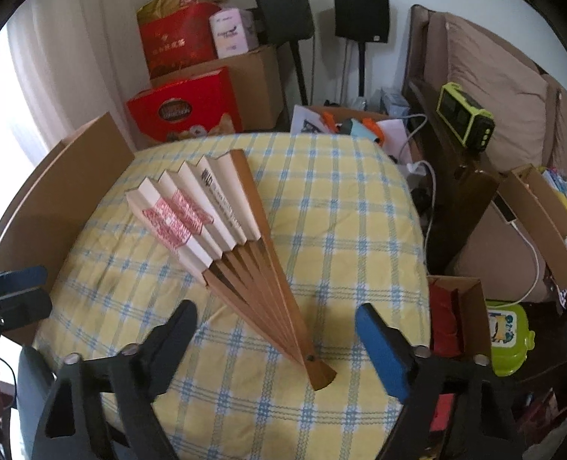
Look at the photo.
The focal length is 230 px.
Operator: distance from camera to point <407, 173>? (Unit: meters) Leave out the unit.
Robot: 0.470
Operator: Along the viewing direction, how far away is the small box @ <455, 314>? (Unit: meters) Leave out the unit.
Robot: 0.355
Operator: Which of point <214, 411> or point <107, 274> is the shorter distance from the camera?
Robot: point <214, 411>
Operator: Quick one: depth of point <113, 301>? (Unit: meters) Leave out the unit.
Robot: 0.179
Operator: Let me know the depth of point <247, 180>. (Unit: meters) Leave out the unit.
Robot: 0.239
Operator: Can you tell how far point <222, 207> is from the camera? (Unit: meters) Leave out the unit.
Robot: 0.214
Operator: the depth at point <389, 203>? (Unit: meters) Leave out the unit.
Robot: 0.223
